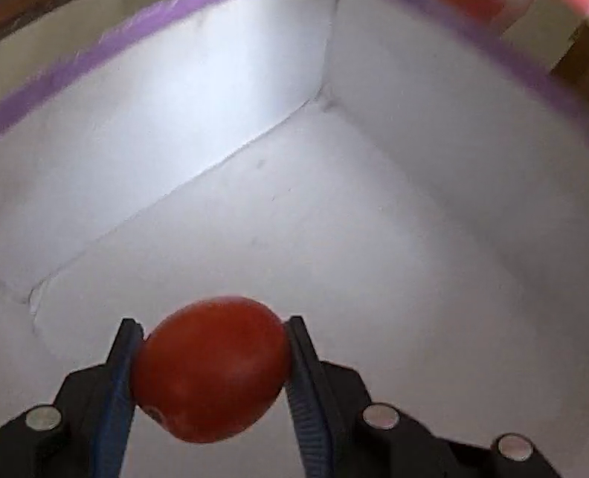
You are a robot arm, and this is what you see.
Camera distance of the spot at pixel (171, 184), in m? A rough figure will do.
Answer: 0.25
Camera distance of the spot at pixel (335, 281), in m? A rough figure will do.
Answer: 0.25
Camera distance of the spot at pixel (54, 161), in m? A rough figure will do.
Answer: 0.18
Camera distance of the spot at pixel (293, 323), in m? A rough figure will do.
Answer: 0.11
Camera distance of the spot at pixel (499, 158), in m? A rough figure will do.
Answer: 0.23
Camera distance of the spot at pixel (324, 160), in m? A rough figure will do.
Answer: 0.28
